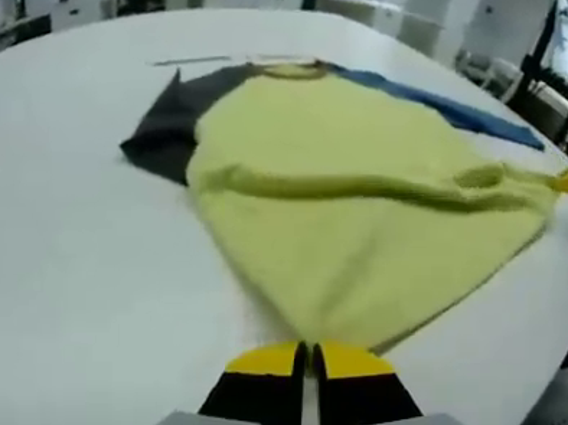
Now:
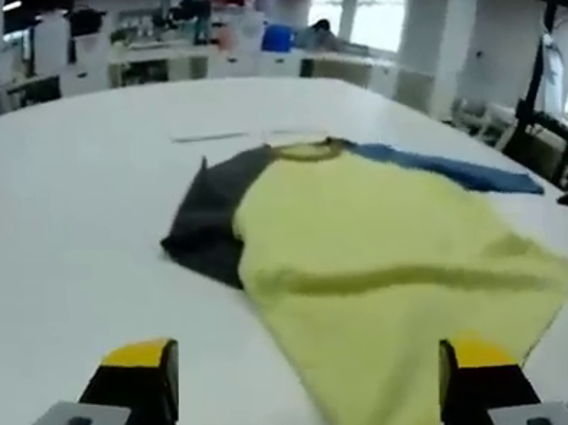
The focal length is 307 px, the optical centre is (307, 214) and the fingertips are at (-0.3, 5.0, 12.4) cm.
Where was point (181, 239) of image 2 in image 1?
[141, 142]
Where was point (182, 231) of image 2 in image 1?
[143, 134]
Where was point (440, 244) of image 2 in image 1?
[412, 165]
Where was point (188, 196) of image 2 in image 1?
[156, 104]
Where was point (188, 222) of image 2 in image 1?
[151, 126]
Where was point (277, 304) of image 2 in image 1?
[220, 200]
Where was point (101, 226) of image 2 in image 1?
[67, 139]
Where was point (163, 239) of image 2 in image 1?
[124, 142]
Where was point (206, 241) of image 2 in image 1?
[164, 143]
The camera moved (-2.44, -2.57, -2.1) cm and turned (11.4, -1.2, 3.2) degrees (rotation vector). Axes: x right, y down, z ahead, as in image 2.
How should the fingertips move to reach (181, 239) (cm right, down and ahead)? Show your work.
Match in image 1: (141, 142)
Lens distortion: too large to triangulate
Depth by eye ≈ 25.9 cm
Right of the camera ≈ -11.3 cm
Down from the camera ≈ 2.3 cm
From the fingertips = (right, down, depth) - fingertips = (-11.3, 2.3, 25.9) - (-0.3, 5.0, 12.4) = (-11.0, -2.7, 13.5) cm
Would the fingertips close on that exact spot? no
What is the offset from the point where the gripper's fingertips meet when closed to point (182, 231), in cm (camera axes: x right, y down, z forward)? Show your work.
Match in image 1: (143, 134)
Lens distortion: too large to triangulate
Depth by eye ≈ 26.2 cm
Right of the camera ≈ -11.4 cm
Down from the camera ≈ 1.5 cm
From the fingertips = (right, down, depth) - fingertips = (-11.4, 1.5, 26.2) - (-0.3, 5.0, 12.4) = (-11.1, -3.5, 13.8) cm
Would the fingertips close on that exact spot? no
